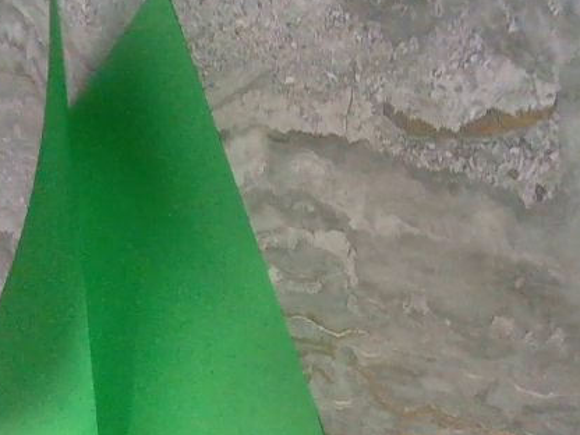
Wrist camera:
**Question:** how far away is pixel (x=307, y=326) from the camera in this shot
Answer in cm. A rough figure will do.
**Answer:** 16 cm

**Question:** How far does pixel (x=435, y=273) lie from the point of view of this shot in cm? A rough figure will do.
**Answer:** 13 cm

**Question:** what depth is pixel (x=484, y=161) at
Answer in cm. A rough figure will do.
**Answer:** 12 cm

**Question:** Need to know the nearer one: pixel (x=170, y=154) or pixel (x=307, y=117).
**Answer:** pixel (x=307, y=117)

